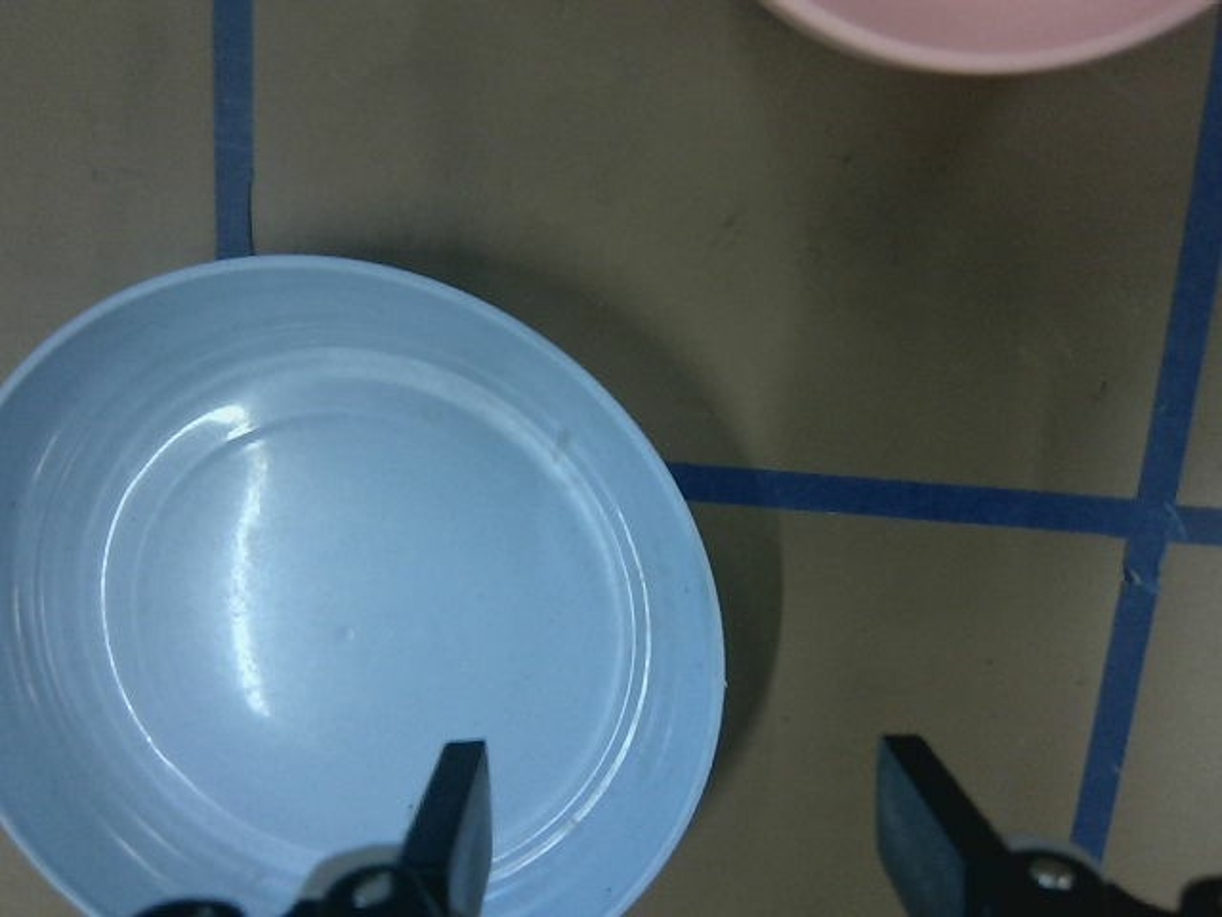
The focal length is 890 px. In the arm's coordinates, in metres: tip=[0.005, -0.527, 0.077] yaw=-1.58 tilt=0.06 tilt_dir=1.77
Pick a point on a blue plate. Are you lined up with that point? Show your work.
Blue plate: pixel (325, 595)
Going straight down, the gripper lands at: (676, 654)
Gap right in the image: about -0.093 m
Gap up in the image: about 0.014 m
Image right, in the arm's axes = (cos(yaw), sin(yaw)) = (cos(-1.58), sin(-1.58)) = (-0.009, -1.000)
Image up, in the arm's axes = (-sin(yaw), cos(yaw)) = (1.000, -0.009)
Move = gap right * image right + gap up * image up = -0.093 * (-0.009, -1.000) + 0.014 * (1.000, -0.009) = (0.015, 0.093) m
New position = tip + move = (0.005, -0.527) + (0.015, 0.093) = (0.020, -0.434) m
Length of the move = sqrt(0.015^2 + 0.093^2) = 0.094 m
Lined up (within 0.02 m)? 0.094 >= 0.02, so no
